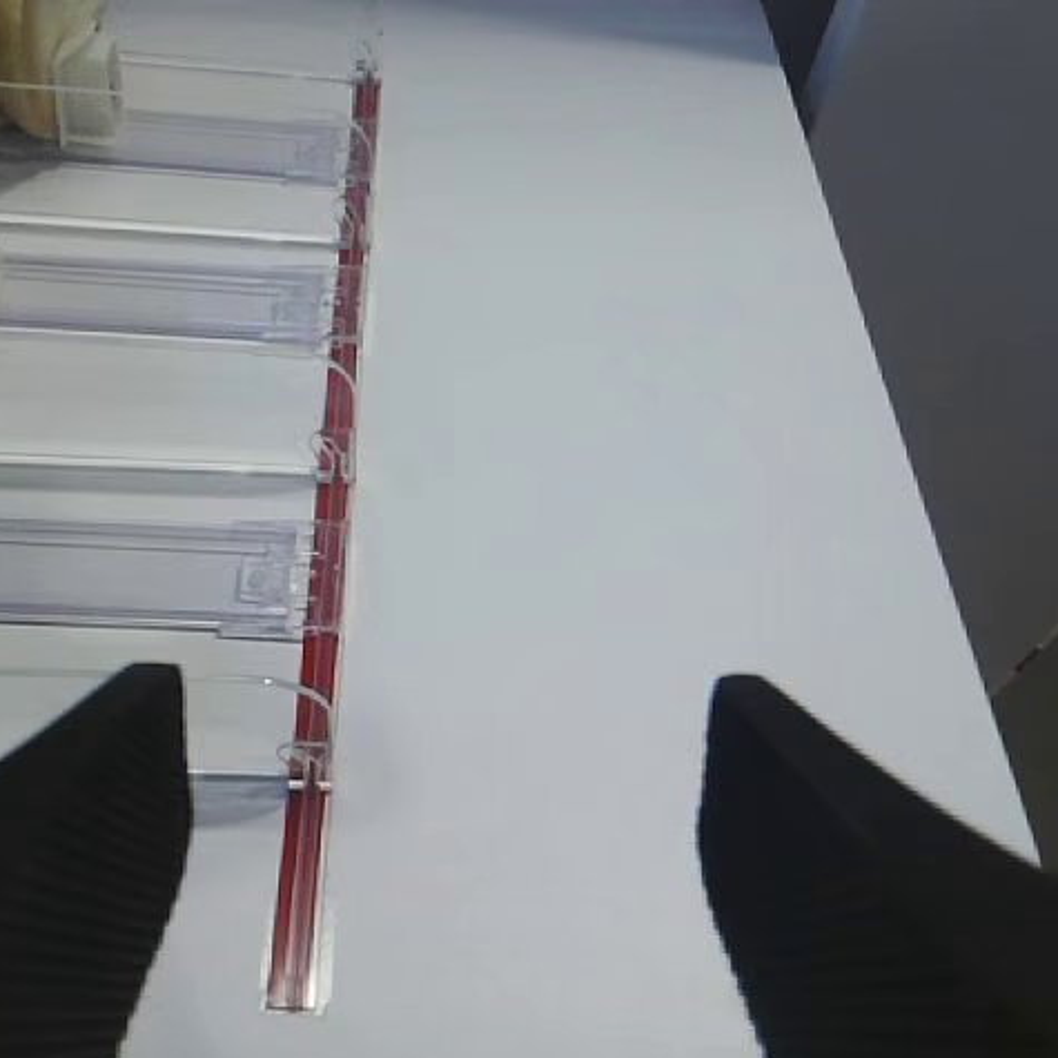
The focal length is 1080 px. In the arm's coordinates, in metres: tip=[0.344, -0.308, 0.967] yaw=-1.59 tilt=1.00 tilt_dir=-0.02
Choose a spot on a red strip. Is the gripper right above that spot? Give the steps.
Red strip: at (326, 560)
Going straight down, the gripper lands at: (448, 1025)
Gap right in the image ≈ -0.039 m
Gap up in the image ≈ 0.132 m
Image right, in the arm's axes = (cos(yaw), sin(yaw)) = (cos(-1.59), sin(-1.59)) = (-0.019, -1.000)
Image up, in the arm's axes = (-sin(yaw), cos(yaw)) = (1.000, -0.019)
Move = gap right * image right + gap up * image up = -0.039 * (-0.019, -1.000) + 0.132 * (1.000, -0.019) = (0.133, 0.036) m
New position = tip + move = (0.344, -0.308) + (0.133, 0.036) = (0.477, -0.272) m
Distance to move = sqrt(0.133^2 + 0.036^2) = 0.138 m
Lined up (within 0.02 m)? 0.138 >= 0.02, so no
